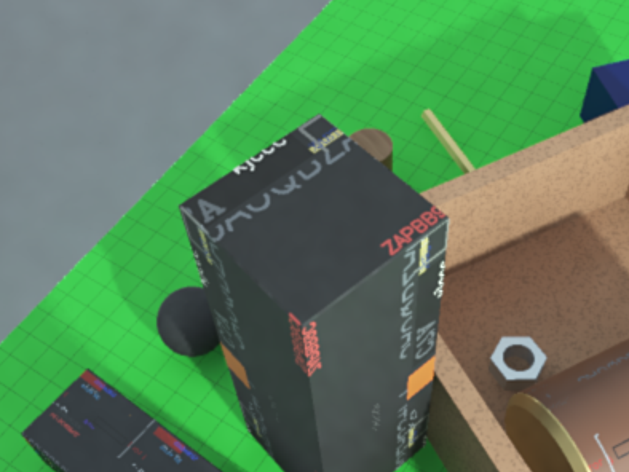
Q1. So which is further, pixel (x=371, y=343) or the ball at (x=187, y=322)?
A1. ball at (x=187, y=322)

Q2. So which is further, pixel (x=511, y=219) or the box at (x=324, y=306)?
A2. pixel (x=511, y=219)

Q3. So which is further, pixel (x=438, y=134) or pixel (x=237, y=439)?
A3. pixel (x=438, y=134)

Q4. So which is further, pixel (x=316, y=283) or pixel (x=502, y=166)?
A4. pixel (x=502, y=166)

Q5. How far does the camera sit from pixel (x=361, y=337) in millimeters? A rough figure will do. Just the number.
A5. 308

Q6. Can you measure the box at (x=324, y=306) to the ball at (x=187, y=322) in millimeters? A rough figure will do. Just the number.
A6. 201

